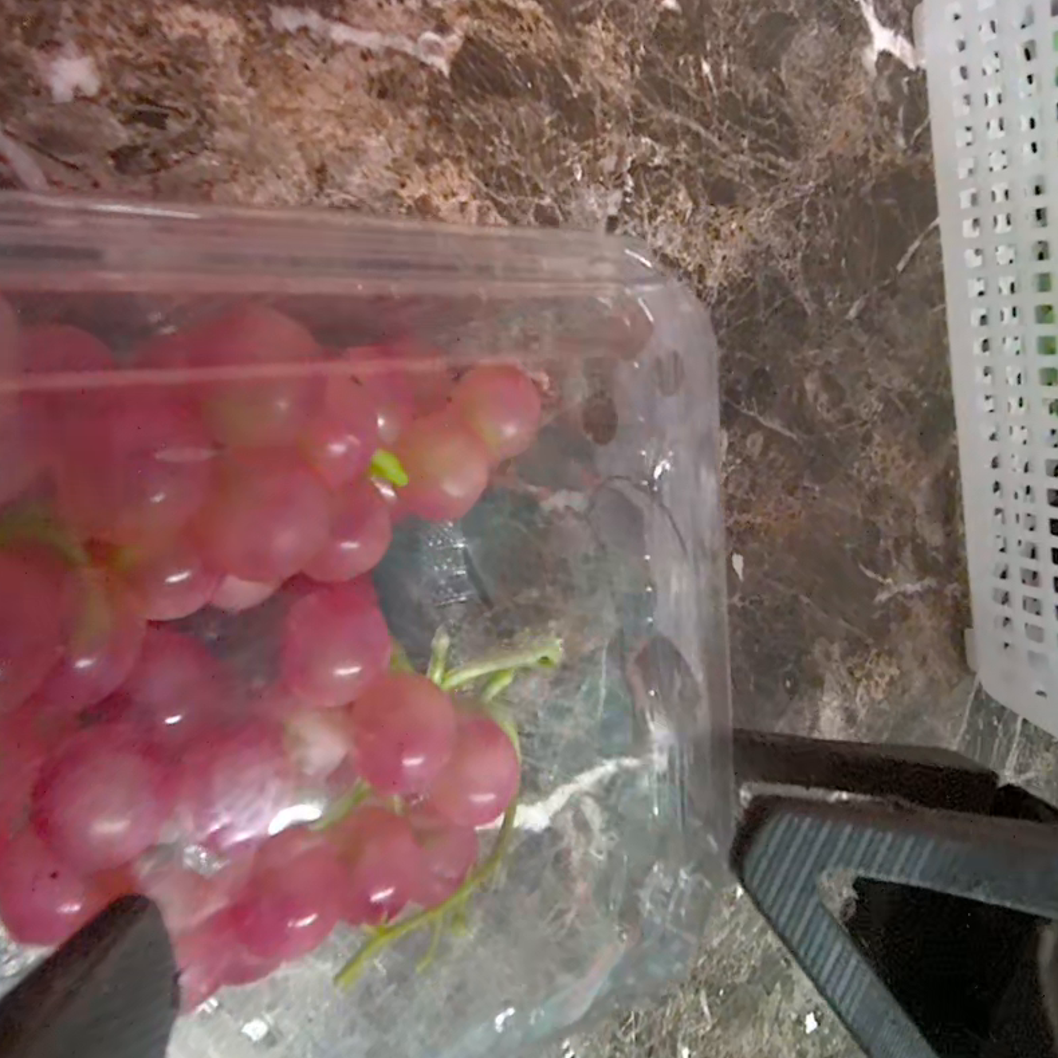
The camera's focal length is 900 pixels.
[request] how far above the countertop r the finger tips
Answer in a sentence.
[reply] The drop is 109 mm.
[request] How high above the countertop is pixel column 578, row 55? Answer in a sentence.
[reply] Its height is 0 mm.
